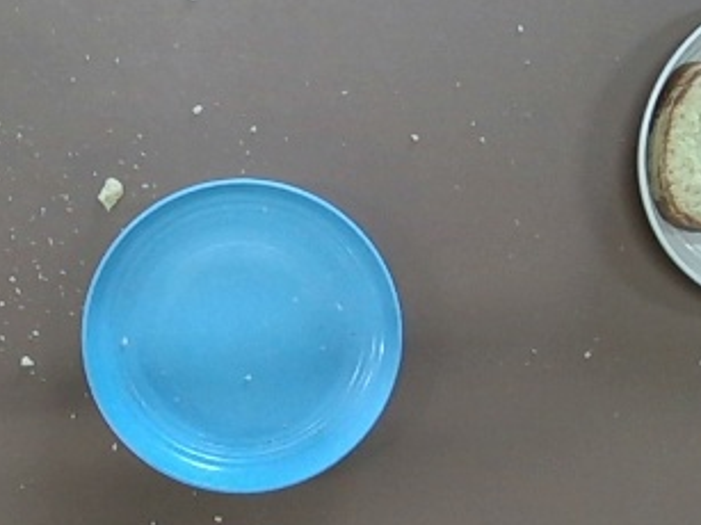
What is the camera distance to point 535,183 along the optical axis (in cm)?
58.2

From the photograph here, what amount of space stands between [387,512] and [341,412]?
8.2 cm

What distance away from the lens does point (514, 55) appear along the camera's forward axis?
1.872 feet

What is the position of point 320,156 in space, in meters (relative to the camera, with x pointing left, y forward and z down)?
(0.020, 0.560, -0.066)

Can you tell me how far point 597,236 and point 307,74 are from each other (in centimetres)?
21.2

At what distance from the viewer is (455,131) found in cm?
57.1

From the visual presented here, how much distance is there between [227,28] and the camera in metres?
0.542

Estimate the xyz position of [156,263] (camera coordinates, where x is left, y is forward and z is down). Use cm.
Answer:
(12.1, 54.0, 0.1)

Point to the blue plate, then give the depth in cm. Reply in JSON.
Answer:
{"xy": [240, 334], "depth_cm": 55.9}

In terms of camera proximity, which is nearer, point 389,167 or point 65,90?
point 65,90

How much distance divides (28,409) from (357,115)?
0.926 ft

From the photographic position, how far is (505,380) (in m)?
0.595

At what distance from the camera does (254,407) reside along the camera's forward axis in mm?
565

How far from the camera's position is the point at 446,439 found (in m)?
0.594

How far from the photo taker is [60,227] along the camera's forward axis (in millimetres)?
539

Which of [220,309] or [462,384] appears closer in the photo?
[220,309]

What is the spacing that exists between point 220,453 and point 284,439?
0.138ft
